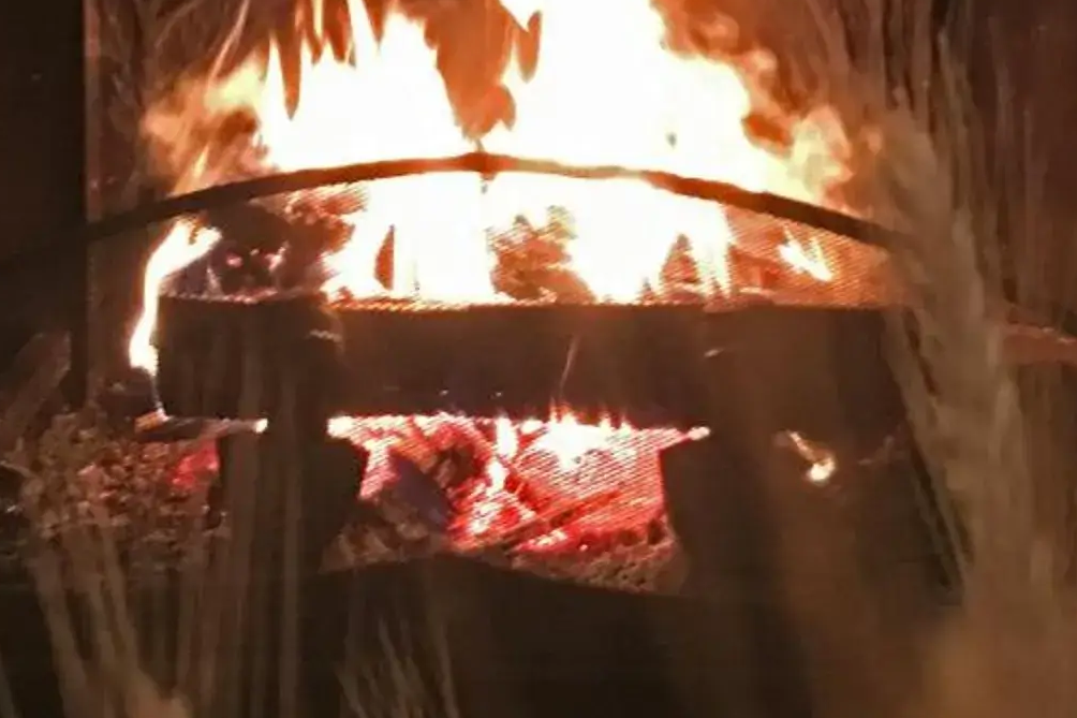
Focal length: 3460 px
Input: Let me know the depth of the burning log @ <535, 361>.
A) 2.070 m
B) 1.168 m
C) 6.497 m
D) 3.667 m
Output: A) 2.070 m
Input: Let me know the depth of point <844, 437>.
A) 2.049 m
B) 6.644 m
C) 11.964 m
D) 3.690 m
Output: A) 2.049 m
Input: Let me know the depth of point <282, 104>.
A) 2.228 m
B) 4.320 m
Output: A) 2.228 m
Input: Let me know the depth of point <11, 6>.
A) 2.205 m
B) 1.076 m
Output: A) 2.205 m
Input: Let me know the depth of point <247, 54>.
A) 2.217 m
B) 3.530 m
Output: A) 2.217 m
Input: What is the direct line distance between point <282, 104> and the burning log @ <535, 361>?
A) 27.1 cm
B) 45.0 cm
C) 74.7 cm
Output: A) 27.1 cm
